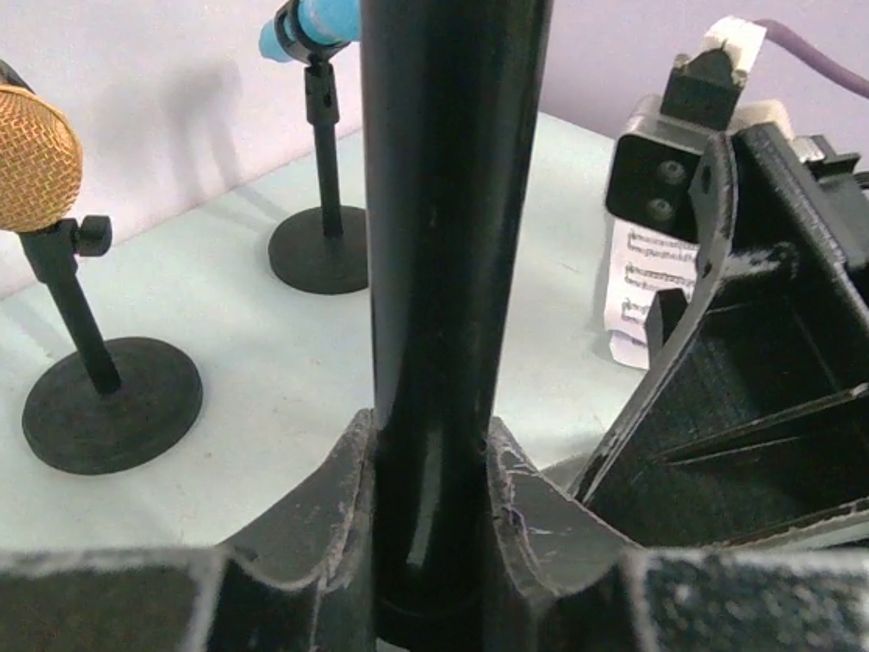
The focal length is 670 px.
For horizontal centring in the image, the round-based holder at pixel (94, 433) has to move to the right.
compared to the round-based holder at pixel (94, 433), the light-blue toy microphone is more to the right in this shot.
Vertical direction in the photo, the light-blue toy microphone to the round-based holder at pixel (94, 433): down.
